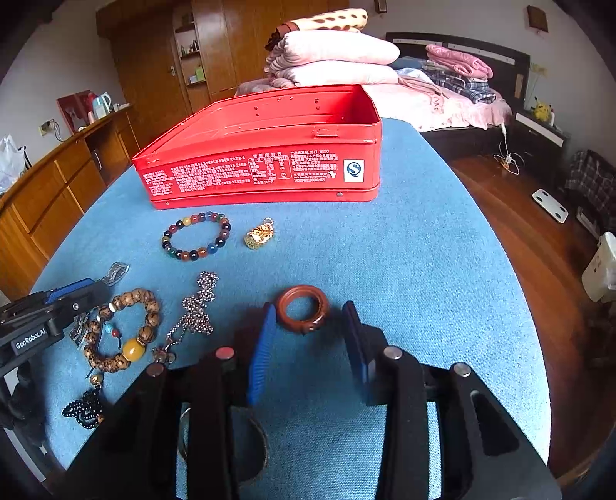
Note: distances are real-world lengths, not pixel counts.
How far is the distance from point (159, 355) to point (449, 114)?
59.28 inches

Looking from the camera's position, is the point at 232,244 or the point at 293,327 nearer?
the point at 293,327

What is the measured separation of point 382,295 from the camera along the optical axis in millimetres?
130

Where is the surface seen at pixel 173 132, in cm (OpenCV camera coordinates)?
(-17.6, -15.6, 24.1)

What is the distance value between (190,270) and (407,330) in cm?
14.9

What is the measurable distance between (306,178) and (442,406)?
0.17m

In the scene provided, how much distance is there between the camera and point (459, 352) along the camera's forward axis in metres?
0.10

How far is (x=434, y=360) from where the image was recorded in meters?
0.10

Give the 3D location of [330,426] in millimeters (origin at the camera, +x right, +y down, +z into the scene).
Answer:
(9, 78, 85)

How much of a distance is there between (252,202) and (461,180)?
1.34m

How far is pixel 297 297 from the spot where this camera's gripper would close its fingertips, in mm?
14

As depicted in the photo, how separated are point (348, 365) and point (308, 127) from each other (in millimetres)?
151

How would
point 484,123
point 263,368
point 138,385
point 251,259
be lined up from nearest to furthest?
point 138,385 → point 263,368 → point 251,259 → point 484,123

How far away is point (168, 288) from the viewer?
0.15m

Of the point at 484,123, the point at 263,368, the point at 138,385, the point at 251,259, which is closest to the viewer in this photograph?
the point at 138,385

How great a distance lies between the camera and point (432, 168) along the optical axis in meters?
0.23

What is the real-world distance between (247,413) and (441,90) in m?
1.50

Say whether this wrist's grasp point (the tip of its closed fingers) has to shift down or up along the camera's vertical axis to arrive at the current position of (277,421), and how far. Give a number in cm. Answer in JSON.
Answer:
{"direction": "down", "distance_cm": 4.2}

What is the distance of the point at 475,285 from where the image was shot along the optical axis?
0.12 m

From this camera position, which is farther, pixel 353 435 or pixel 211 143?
pixel 211 143

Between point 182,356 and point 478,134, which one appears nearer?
point 182,356

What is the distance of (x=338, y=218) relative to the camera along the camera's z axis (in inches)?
7.07

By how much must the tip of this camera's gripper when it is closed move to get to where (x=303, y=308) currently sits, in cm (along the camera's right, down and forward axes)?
(-0.4, -0.5, 0.1)

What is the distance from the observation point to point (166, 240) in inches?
6.92

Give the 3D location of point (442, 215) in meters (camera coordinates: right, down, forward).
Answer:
(0.111, -0.030, 0.172)

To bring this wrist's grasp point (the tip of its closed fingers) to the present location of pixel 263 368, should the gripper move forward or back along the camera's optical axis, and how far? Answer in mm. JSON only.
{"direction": "back", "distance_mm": 55}

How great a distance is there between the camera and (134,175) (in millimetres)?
334
